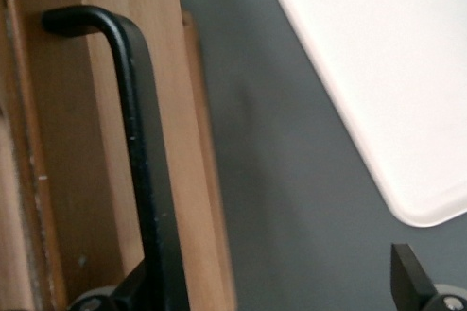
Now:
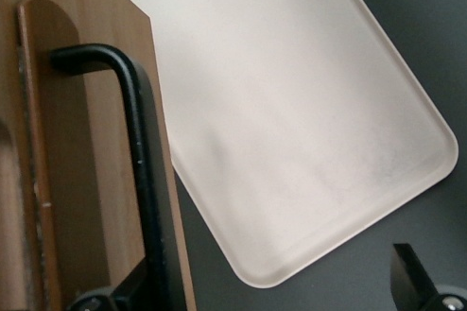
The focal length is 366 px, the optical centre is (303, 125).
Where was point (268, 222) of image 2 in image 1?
[427, 162]
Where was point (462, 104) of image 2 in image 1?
out of view
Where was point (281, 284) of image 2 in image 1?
[439, 224]
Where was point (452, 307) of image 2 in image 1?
on the gripper
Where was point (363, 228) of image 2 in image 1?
out of view
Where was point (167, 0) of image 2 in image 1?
out of view
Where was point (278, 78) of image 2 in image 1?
[452, 6]
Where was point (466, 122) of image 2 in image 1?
out of view
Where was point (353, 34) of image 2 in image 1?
out of view
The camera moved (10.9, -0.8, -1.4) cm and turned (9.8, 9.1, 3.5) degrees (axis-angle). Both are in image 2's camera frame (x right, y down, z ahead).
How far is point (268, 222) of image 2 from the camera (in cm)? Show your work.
Match in image 1: (427, 162)
Lens distortion: small
Corrected for the turn = (427, 162) rotated by (-9.8, -9.1, -3.5) degrees = (372, 218)
Shift in x = 372 − 268 = 104 px
Pixels from centre = 372 − 303 = 69 px
Depth = (focal length × move right − pixels from centre × move ahead) / shift = (366 × 10.9 − 69 × (-1.4)) / 104 = (3989.4 − (-96.6)) / 104 = 4086 / 104 = 39.3 cm
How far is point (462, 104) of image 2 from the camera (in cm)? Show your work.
Match in image 1: out of view, so can't triangulate
Estimated depth ≈ 39.6 cm
